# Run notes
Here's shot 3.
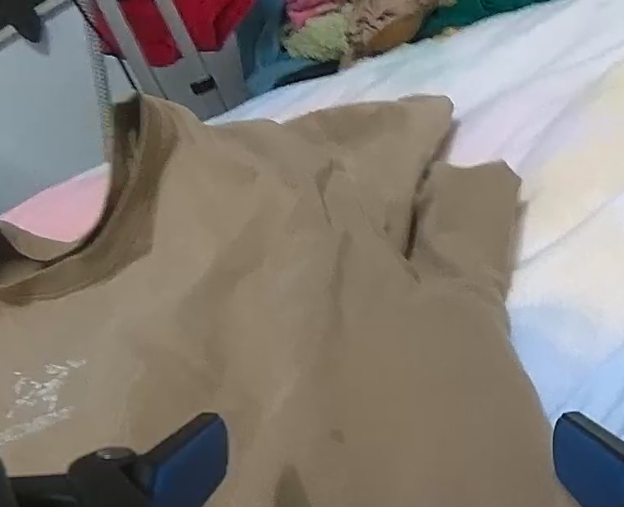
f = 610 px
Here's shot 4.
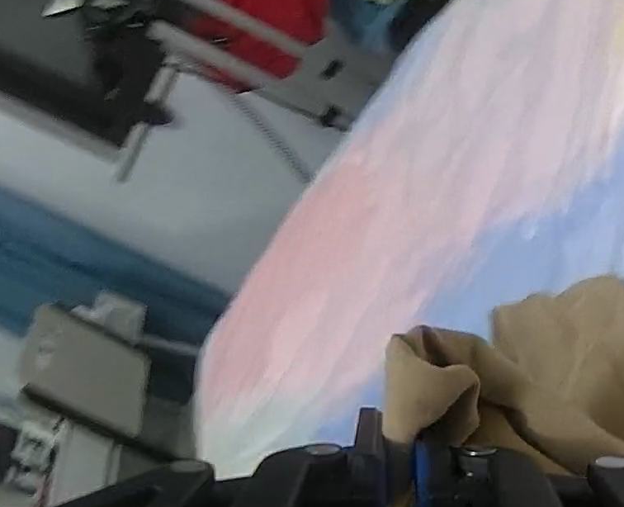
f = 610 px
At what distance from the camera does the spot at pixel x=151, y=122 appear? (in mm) 1811 millimetres
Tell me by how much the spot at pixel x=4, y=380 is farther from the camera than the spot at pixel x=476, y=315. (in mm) 1575 millimetres
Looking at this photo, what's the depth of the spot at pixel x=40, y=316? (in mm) 1520 millimetres
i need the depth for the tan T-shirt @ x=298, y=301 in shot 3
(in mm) 250 millimetres
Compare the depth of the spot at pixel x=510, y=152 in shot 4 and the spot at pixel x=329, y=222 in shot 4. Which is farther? the spot at pixel x=329, y=222 in shot 4
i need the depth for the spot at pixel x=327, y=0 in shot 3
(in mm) 1217 millimetres
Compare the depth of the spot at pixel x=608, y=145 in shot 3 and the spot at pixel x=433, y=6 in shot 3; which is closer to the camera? the spot at pixel x=608, y=145 in shot 3
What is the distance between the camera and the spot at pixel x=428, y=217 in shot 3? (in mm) 262 millimetres
